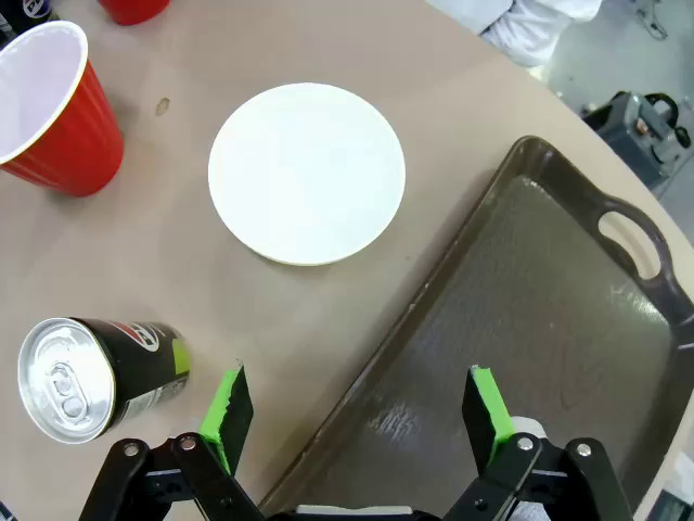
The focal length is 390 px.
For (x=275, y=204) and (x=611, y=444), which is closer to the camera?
(x=275, y=204)

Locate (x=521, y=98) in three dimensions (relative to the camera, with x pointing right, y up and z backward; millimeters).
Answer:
(151, 152, -307)

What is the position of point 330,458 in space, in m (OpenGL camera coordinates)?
(-0.014, -0.124, -0.237)

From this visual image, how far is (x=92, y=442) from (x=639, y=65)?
2.474m

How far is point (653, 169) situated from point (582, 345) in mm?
1125

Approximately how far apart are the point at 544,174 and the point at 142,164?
1.025 feet

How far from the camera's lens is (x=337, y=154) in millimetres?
223

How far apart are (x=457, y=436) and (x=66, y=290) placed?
0.298m

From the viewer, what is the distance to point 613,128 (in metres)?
1.028

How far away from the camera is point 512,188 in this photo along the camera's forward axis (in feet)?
0.940

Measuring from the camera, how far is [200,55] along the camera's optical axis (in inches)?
10.90

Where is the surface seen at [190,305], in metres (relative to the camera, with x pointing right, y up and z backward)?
(-0.107, -0.024, -0.245)

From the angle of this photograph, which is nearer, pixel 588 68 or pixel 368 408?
pixel 368 408

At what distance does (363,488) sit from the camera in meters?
0.235

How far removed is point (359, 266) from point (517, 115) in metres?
0.194

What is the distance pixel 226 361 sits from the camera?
0.242 metres

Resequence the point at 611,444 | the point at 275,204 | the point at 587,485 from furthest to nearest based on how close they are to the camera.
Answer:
the point at 611,444 > the point at 275,204 > the point at 587,485

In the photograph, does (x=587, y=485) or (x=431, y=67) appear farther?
(x=431, y=67)

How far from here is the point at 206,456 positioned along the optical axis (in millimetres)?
87

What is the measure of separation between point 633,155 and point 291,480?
1337 millimetres

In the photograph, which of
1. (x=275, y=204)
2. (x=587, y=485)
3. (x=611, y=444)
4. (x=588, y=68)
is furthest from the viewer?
(x=588, y=68)

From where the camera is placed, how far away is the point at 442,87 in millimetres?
297

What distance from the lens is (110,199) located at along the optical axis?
0.249 m
